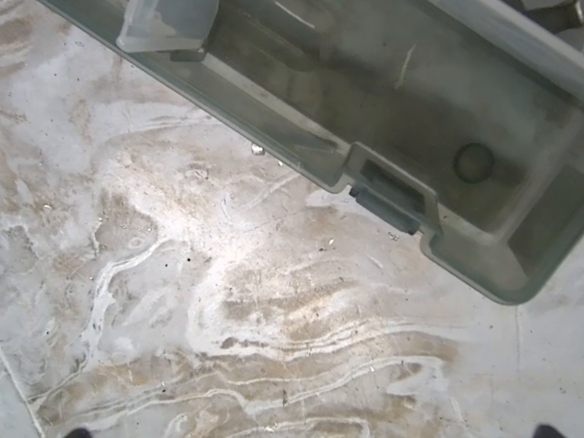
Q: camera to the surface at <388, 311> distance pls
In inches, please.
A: 8.0 in
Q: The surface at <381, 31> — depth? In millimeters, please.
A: 172 mm
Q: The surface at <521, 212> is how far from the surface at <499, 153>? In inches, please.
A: 0.9 in
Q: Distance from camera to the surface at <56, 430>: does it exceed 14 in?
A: no
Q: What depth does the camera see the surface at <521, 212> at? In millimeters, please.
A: 171 mm
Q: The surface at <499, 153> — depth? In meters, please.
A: 0.172 m
